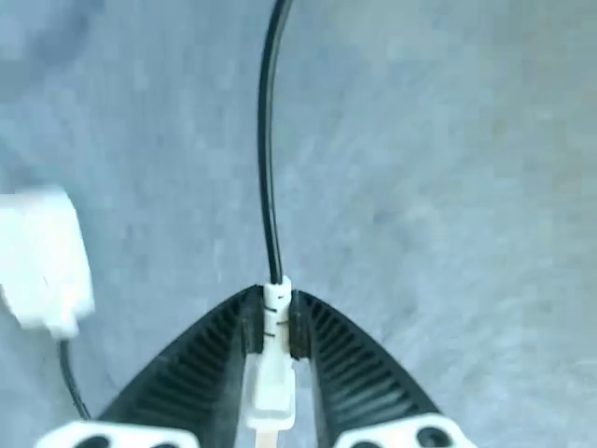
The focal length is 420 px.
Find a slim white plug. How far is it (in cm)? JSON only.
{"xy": [270, 374], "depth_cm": 13.0}
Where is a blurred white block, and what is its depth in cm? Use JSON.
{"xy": [42, 271], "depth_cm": 16.8}
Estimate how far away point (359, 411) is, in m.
0.08
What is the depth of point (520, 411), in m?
0.23
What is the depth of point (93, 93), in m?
0.17
